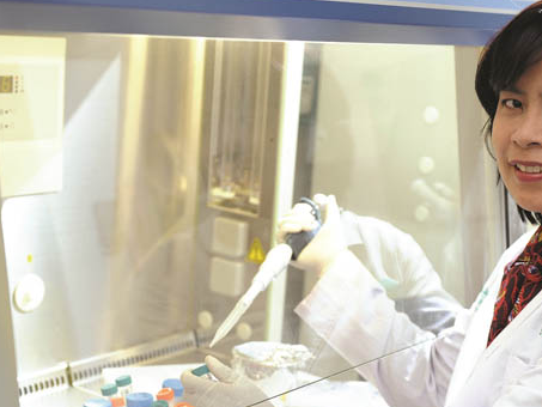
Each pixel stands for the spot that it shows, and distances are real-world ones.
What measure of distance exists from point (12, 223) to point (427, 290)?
0.80 metres

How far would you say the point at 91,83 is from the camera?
5.54 ft

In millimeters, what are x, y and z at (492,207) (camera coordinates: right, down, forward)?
(455, 8, 1766)

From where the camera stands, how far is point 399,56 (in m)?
1.62

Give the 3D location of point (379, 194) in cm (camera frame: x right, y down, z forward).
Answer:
(22, -2, 172)

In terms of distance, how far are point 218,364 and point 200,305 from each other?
42 centimetres

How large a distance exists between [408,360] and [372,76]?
21.5 inches

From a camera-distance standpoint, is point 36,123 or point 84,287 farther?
point 84,287

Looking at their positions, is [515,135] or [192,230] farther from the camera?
[192,230]

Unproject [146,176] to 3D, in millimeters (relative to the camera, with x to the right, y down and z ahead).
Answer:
(-255, -54, 1803)

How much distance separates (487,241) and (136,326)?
75 cm

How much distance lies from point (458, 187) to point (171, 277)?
0.63 metres

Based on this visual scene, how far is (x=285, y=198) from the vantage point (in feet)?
5.46

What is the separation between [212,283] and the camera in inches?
68.6

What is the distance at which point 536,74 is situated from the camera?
1.26 metres

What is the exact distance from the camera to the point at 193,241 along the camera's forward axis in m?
1.83

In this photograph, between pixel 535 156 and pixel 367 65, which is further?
pixel 367 65

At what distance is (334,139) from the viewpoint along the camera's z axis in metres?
1.70

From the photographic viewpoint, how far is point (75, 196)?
5.57 feet

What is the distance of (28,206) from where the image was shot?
1.61m

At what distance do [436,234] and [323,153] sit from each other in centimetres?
29
